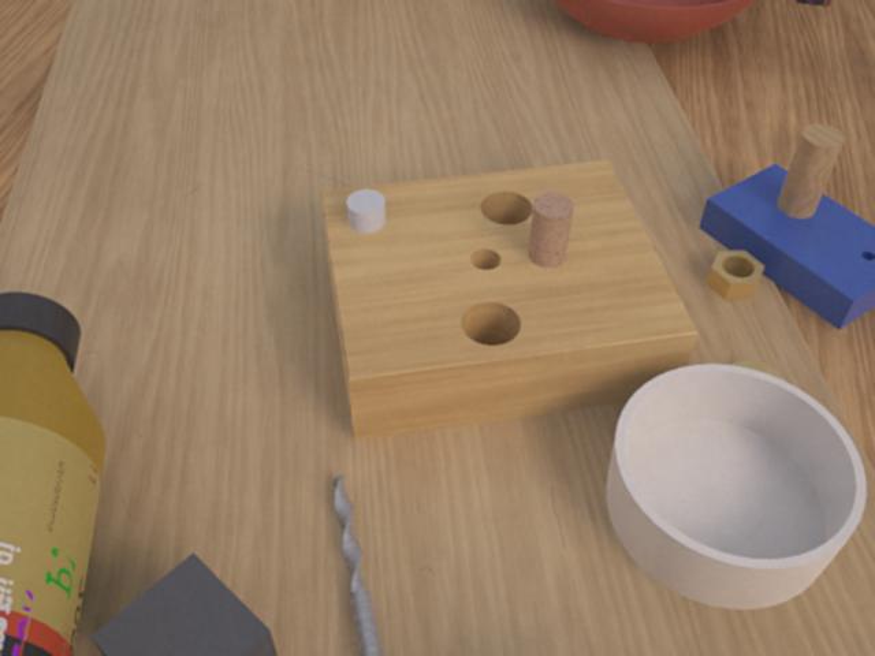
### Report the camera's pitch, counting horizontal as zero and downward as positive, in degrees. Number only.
47

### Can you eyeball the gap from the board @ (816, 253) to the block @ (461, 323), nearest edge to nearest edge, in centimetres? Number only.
3.6

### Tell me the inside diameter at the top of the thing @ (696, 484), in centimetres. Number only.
6.0

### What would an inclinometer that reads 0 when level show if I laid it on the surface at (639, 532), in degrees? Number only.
88

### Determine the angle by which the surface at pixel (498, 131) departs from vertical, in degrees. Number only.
90

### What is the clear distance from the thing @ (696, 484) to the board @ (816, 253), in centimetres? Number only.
5.6

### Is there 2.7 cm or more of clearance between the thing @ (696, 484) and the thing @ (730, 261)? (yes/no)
Yes

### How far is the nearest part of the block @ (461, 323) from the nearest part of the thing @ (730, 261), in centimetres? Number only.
2.7

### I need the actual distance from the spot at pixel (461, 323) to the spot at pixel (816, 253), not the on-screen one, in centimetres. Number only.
13.1

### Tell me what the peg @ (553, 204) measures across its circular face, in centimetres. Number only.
1.2

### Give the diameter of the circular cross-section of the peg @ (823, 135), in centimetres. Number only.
1.3

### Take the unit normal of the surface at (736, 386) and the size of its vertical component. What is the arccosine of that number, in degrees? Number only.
88

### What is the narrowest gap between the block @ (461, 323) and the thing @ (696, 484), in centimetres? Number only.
0.8

